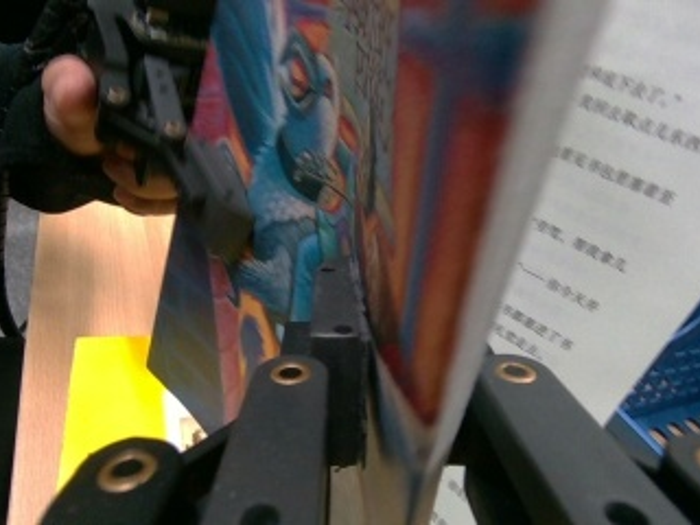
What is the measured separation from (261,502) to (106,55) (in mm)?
195

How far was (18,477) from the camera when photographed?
8.72 inches

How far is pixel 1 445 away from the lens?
0.277 m

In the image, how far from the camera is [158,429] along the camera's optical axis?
20.8 centimetres

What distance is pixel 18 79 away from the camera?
0.246 m

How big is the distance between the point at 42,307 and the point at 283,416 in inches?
12.67

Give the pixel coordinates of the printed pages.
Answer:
(615, 219)

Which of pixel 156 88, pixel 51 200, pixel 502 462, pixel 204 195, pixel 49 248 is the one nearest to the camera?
pixel 502 462

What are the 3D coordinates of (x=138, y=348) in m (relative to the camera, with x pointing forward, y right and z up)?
(0.237, -0.107, -0.044)

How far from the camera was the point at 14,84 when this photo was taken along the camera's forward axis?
0.247 meters

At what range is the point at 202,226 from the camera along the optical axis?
168mm

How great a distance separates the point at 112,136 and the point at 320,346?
0.165 meters

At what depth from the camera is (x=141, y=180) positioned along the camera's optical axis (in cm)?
22.2

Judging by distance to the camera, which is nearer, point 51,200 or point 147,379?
point 147,379

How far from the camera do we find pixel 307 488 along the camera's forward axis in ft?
0.165

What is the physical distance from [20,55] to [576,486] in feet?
1.007

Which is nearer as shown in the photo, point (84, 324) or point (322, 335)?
point (322, 335)

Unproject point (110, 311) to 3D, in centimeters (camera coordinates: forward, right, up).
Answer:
(32.8, -16.8, -3.5)
